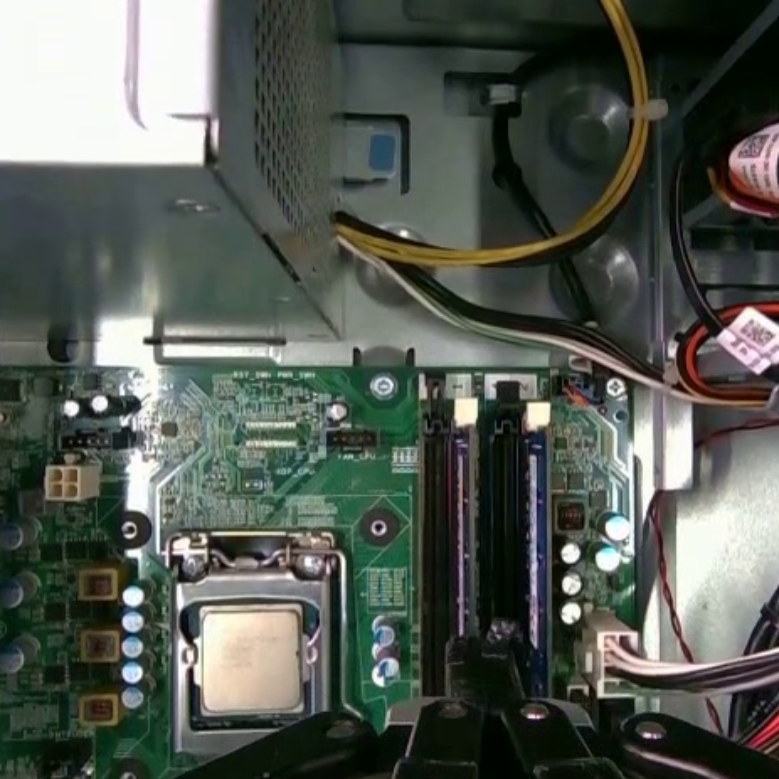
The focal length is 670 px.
How wide does the hand have to open to take the processor socket at (249, 657)? approx. 1.2 inches
In three-dimensional space, how far apart are the processor socket at (249, 657) and the grey power-supply box at (69, 209)? approx. 6.1 inches
Which has the larger depth value, the grey power-supply box at (69, 209) or the green motherboard at (275, 448)? the green motherboard
What is the distance between the camera and the processor socket at (249, 657)? approx. 7.8 inches
